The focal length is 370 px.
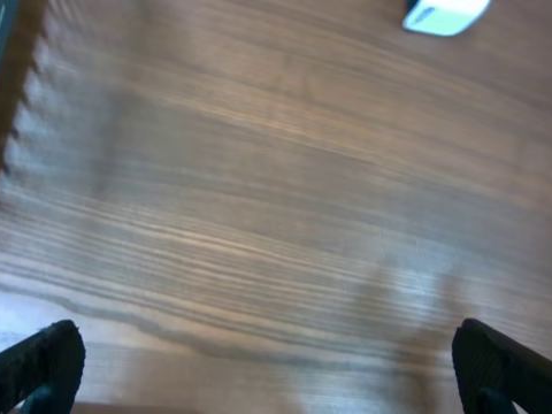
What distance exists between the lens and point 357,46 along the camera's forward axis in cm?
48.4

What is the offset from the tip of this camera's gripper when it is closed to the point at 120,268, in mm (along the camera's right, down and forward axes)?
(-168, 33, 309)

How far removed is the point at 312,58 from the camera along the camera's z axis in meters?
0.468

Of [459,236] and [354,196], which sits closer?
[354,196]

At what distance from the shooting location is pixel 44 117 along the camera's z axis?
387 millimetres

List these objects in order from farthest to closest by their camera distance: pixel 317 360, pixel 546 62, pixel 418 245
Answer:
pixel 546 62
pixel 418 245
pixel 317 360

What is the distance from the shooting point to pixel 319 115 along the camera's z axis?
468 mm

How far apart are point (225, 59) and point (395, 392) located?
1.554 ft

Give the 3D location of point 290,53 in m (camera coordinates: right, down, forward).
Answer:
(0.018, -0.189, 0.460)

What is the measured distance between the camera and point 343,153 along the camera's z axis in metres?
0.475

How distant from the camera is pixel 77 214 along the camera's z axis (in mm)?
394

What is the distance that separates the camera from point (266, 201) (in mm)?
448

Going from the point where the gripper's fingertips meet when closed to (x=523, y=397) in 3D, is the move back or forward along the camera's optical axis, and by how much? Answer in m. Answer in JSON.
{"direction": "back", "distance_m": 0.024}

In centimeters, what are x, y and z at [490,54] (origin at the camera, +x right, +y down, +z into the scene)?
(30.9, -22.0, 53.9)

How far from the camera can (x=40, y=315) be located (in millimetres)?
383

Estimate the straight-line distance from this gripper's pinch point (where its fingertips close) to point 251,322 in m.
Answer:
0.362

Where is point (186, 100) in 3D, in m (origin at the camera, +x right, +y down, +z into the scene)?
(-0.102, -0.122, 0.426)

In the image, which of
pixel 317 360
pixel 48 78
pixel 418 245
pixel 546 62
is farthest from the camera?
pixel 546 62

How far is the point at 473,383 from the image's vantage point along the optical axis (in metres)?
0.088

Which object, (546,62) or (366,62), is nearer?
(366,62)

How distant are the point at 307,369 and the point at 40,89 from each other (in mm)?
439

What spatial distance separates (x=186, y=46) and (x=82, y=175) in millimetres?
187

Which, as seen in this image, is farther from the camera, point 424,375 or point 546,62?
point 546,62

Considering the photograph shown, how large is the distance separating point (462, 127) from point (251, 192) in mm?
316

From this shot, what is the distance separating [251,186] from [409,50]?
0.946 feet

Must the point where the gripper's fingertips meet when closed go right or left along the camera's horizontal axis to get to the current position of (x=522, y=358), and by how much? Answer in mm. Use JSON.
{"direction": "right", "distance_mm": 50}

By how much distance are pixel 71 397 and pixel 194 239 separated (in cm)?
34.0
